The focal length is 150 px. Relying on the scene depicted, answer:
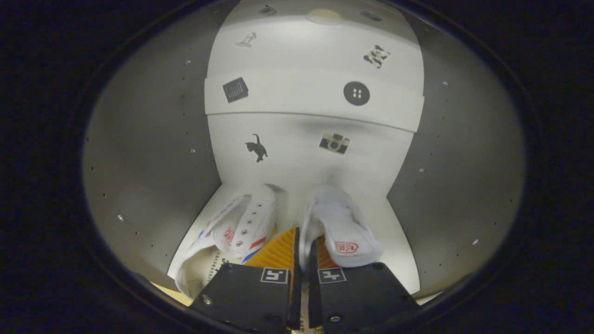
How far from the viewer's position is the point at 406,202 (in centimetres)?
19.3

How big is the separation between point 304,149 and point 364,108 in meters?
0.107

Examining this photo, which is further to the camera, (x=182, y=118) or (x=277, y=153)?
(x=277, y=153)

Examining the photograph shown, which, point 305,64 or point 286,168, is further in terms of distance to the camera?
point 286,168

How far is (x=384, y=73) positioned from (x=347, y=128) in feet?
0.362

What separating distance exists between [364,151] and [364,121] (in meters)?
0.052

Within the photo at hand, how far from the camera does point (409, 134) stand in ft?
0.601

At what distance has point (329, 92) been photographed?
16.0cm

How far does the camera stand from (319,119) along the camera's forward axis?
184 millimetres

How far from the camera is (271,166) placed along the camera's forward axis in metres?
0.234

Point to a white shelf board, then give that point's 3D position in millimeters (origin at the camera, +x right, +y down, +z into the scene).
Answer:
[301,95], at (1, -105, 165)

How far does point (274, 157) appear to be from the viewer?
224mm

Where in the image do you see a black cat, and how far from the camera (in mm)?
[256, 147], 216 mm

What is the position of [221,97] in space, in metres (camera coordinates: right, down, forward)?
(-0.115, -0.117, 0.168)

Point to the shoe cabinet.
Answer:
(153, 153)

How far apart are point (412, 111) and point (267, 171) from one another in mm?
257

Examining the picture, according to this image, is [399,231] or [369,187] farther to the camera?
[369,187]

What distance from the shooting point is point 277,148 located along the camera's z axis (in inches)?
8.45

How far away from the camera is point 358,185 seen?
24.5 centimetres

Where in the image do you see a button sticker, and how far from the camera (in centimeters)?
(356, 93), 15.7 centimeters

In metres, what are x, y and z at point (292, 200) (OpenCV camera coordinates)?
(-0.016, 0.062, 0.248)
